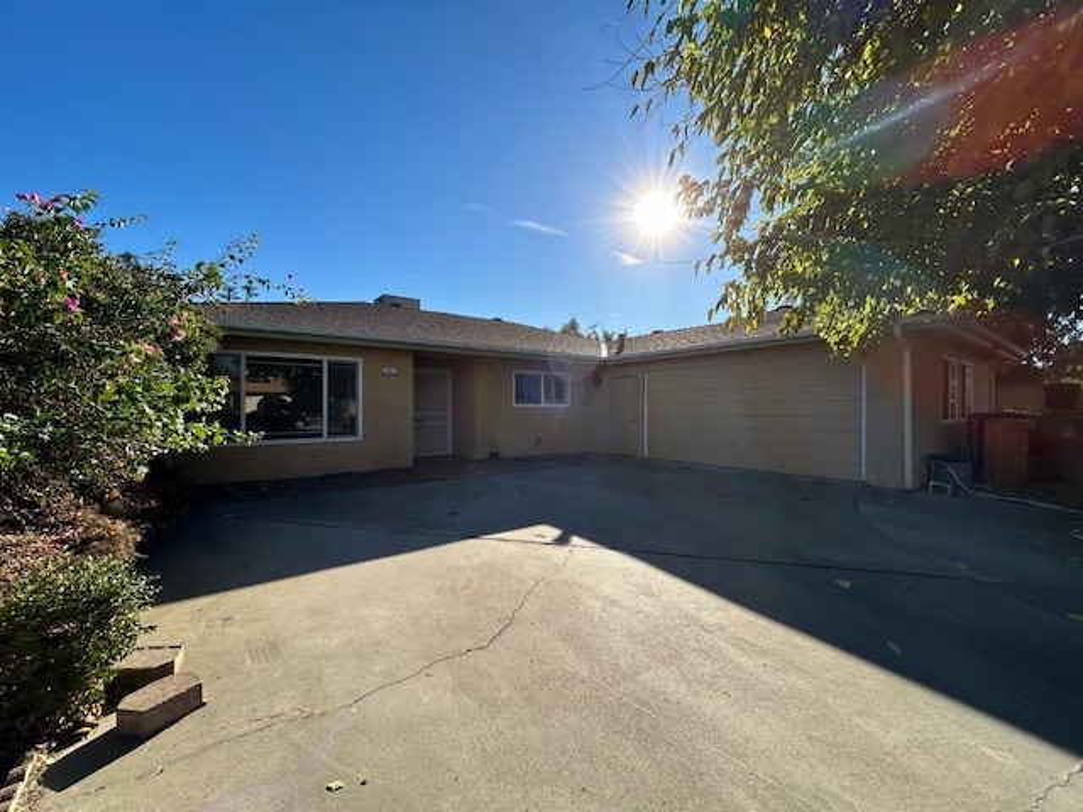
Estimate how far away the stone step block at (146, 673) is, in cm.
253.5
